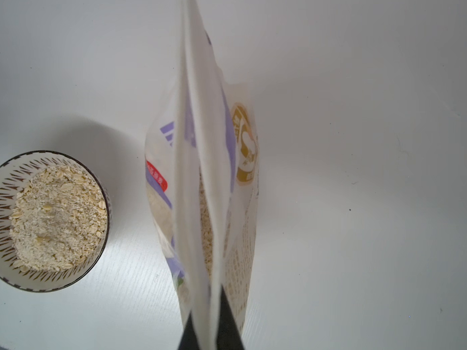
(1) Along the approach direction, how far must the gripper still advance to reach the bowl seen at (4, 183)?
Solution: about 12 centimetres
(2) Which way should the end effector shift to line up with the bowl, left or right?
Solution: left
